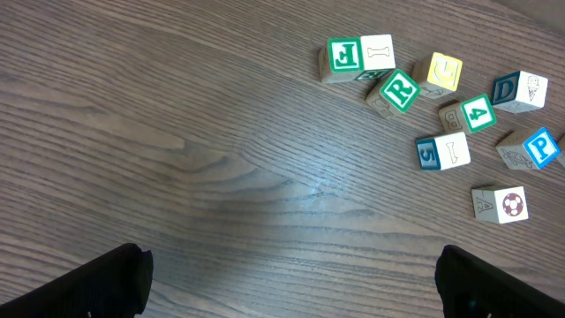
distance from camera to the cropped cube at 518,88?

~26.8 centimetres

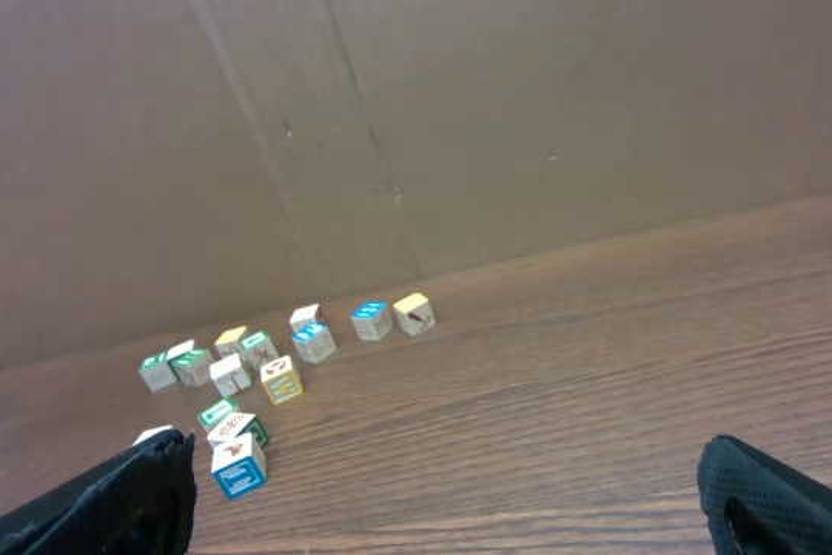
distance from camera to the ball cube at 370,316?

~52.7 centimetres

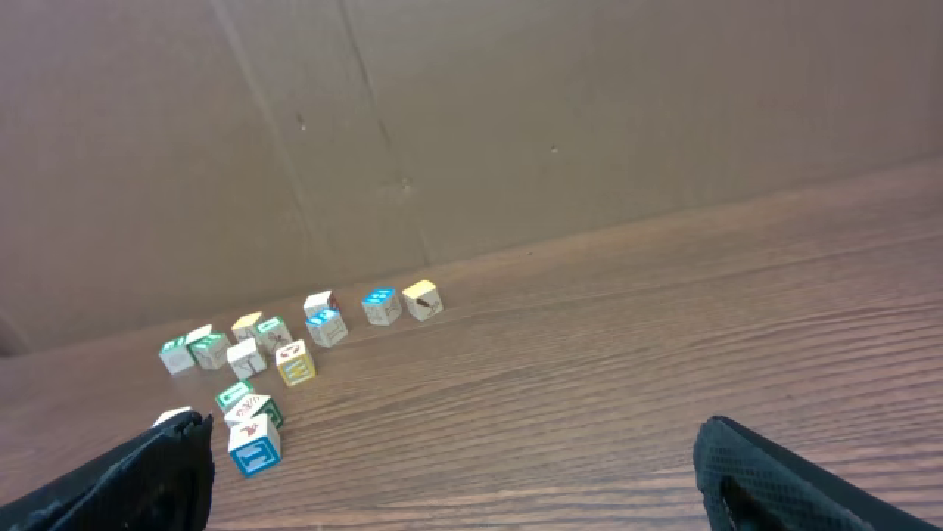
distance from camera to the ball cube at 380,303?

~52.7 centimetres

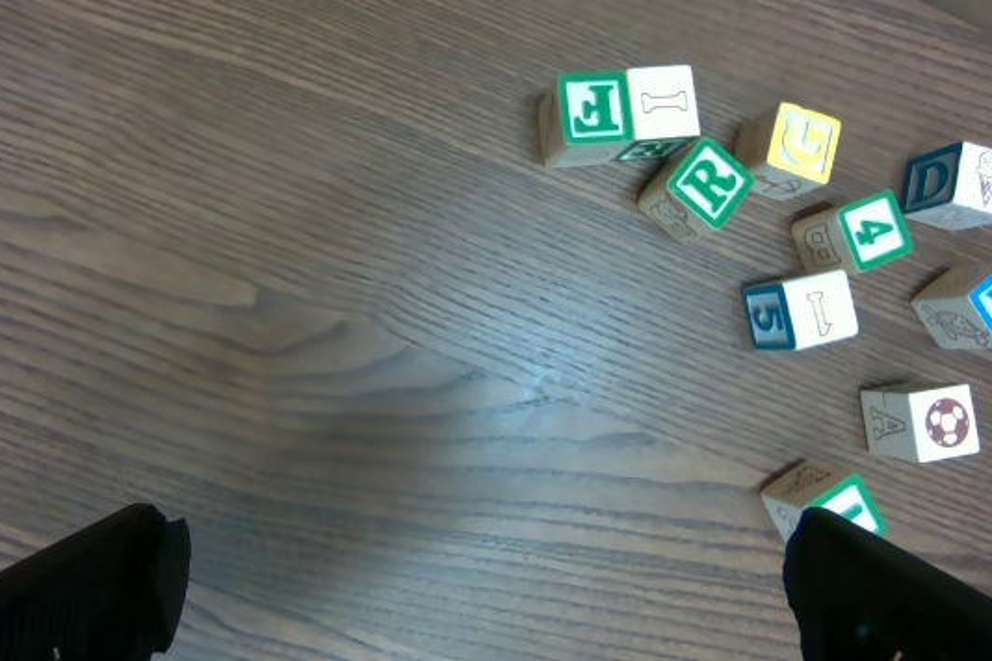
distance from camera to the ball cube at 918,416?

~25.8 centimetres

